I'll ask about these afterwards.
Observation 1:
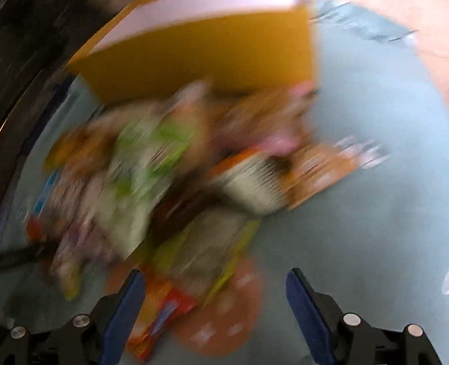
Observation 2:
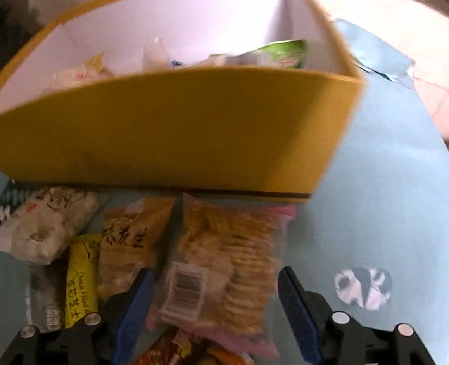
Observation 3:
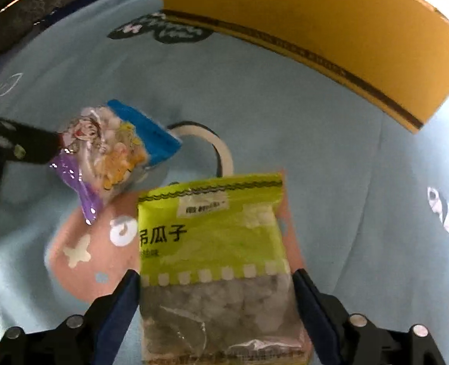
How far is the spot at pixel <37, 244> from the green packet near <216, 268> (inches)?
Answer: 4.6
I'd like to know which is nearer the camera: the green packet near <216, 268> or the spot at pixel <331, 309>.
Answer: spot at pixel <331, 309>
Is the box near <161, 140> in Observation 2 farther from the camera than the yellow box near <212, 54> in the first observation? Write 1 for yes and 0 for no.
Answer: 0
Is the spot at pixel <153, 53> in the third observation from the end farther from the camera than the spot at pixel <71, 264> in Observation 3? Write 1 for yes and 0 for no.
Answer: 1
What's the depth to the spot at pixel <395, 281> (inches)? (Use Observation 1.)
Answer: 5.8
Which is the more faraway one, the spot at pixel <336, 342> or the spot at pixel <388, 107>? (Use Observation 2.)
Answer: spot at pixel <388, 107>
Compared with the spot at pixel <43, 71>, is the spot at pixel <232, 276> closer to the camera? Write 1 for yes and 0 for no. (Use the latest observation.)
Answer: 1
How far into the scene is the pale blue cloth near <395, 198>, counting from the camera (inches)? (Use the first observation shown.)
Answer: 7.1
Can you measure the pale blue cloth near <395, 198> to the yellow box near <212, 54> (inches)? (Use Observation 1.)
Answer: 9.0
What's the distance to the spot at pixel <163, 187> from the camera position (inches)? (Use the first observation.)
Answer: 6.5
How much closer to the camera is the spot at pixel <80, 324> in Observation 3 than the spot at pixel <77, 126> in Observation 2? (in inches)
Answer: 2.2
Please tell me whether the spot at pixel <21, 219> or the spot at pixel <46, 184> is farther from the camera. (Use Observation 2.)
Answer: spot at pixel <46, 184>
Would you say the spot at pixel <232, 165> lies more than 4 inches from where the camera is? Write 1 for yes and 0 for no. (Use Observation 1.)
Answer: 1
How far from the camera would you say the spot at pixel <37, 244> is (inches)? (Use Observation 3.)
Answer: 4.5
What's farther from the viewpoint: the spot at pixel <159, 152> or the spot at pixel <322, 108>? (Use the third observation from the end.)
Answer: spot at pixel <322, 108>
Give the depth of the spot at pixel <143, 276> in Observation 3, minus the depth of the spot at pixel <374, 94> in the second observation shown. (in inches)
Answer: -5.2
